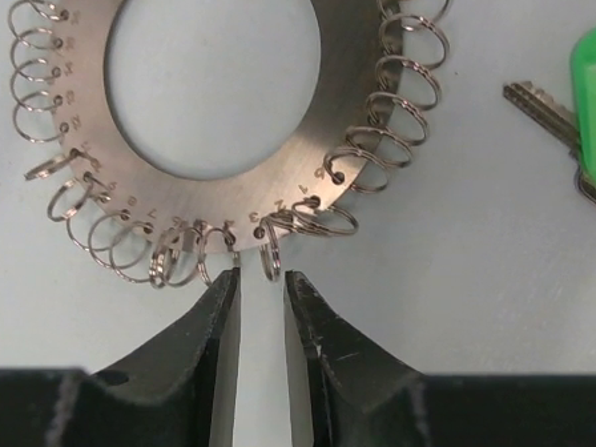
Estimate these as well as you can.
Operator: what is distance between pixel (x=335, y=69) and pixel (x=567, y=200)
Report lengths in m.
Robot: 0.082
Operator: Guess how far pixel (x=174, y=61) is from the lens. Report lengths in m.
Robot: 0.192
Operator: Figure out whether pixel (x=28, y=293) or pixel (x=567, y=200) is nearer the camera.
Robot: pixel (x=567, y=200)
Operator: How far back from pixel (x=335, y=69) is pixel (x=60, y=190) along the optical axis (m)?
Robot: 0.034
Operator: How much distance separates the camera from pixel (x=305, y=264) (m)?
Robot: 0.181
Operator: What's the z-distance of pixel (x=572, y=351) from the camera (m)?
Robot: 0.160
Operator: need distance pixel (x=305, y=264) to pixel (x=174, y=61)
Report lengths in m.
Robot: 0.090
